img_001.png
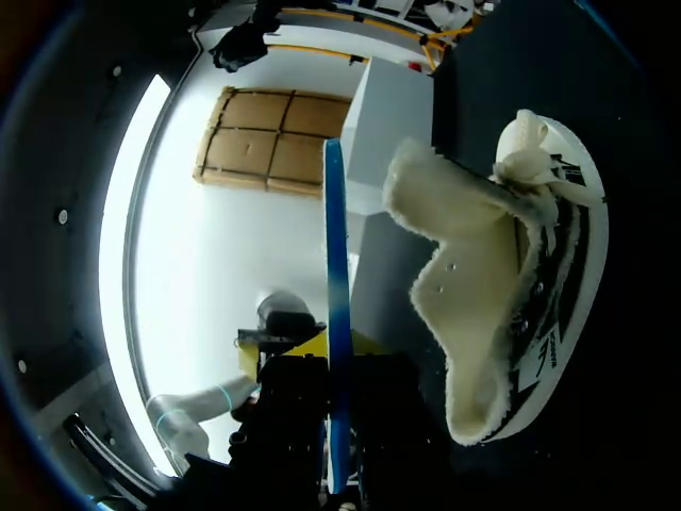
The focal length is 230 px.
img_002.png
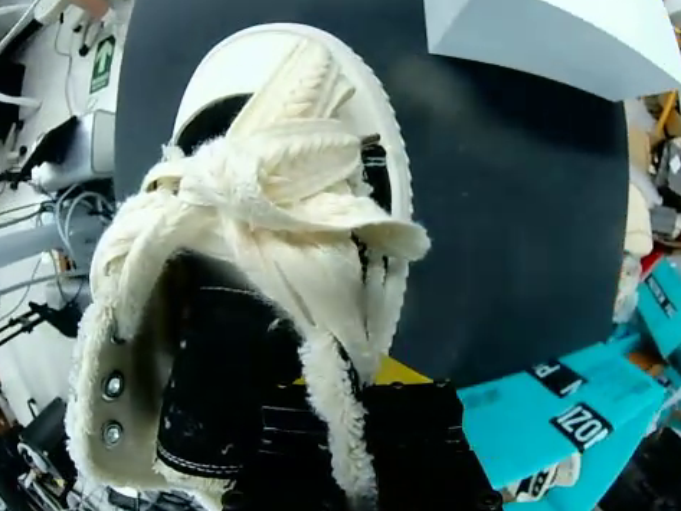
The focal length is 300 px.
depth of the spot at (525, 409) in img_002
Approximately 0.27m.
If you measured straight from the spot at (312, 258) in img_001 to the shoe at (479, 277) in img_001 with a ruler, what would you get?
Somewhere around 1.44m.
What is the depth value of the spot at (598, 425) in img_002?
Looks like 0.20m.
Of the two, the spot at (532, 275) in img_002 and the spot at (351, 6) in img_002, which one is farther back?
The spot at (532, 275) in img_002 is more distant.
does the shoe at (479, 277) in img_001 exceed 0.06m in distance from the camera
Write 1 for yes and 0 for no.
1
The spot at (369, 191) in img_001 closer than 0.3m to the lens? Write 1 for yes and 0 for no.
0
